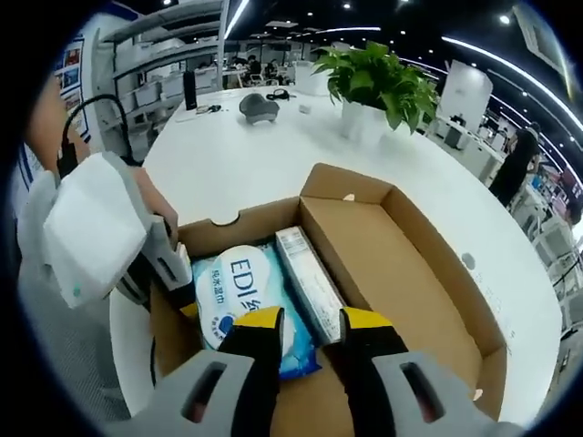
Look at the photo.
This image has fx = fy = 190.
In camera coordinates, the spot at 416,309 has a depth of 14.0 centimeters.
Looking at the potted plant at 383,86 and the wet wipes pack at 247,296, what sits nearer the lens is the wet wipes pack.
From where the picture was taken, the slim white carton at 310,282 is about 15.4 centimeters away.
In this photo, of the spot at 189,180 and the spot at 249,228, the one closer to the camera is the spot at 249,228.
